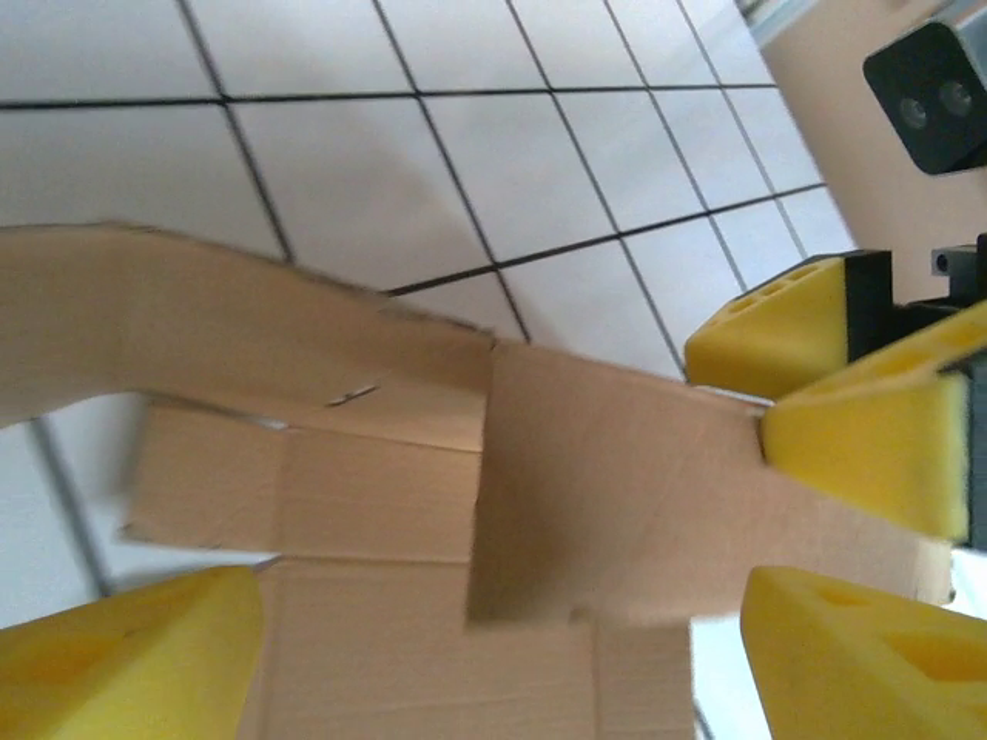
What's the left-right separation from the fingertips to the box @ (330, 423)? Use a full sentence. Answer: The lateral move that lines the hand up with the box @ (330, 423) is 64 mm to the left.
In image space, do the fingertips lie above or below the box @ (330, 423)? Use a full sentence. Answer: The fingertips appear below the box @ (330, 423) in the 2D image.
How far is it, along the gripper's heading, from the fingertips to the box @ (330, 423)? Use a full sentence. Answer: To be level with the box @ (330, 423), the gripper must still advance 133 mm.
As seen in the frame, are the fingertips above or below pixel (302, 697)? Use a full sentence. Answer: The fingertips appear above pixel (302, 697) in the frame.
